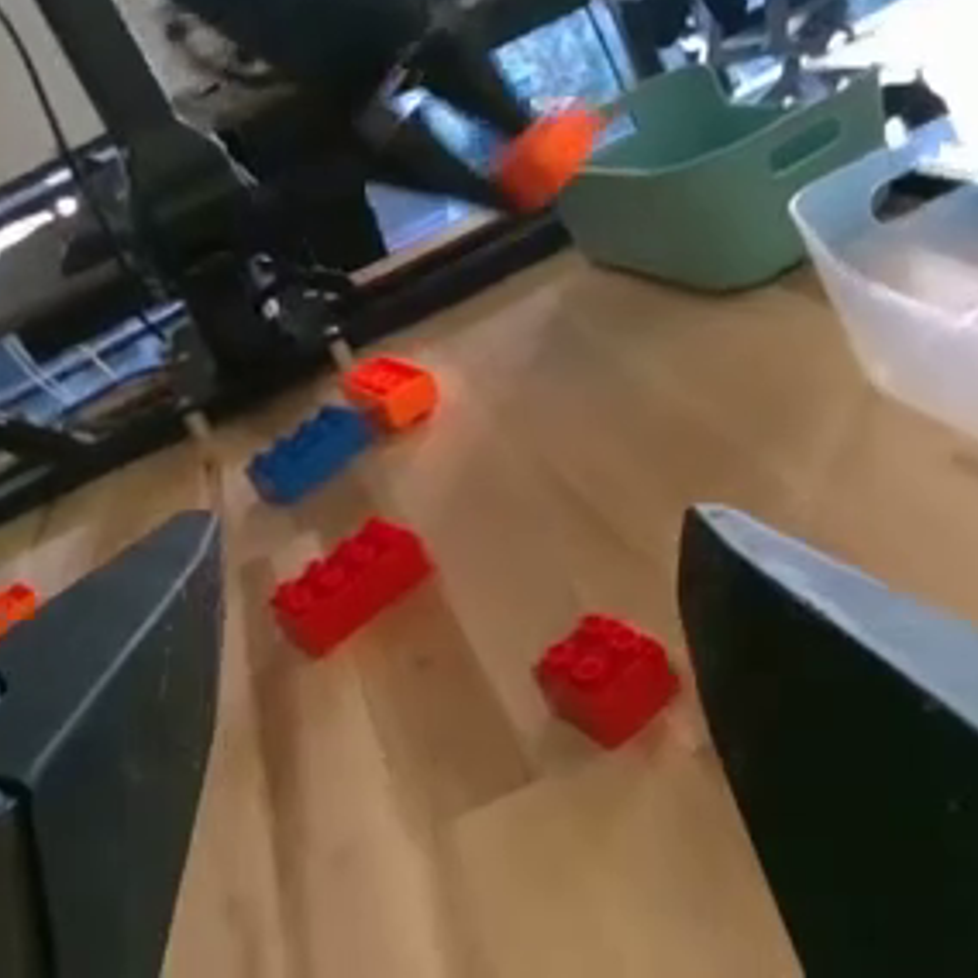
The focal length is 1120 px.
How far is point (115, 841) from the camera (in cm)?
7.4
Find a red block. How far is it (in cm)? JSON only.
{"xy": [373, 569], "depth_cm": 45.6}
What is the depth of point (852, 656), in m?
0.07
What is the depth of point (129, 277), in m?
0.73
